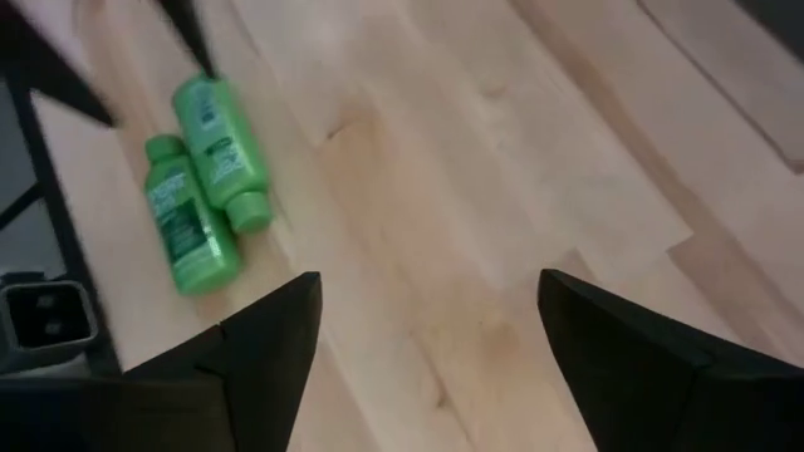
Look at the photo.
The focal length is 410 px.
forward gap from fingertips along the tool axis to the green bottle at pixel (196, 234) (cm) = 11
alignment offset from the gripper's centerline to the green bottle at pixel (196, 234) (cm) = 12 left and 3 down
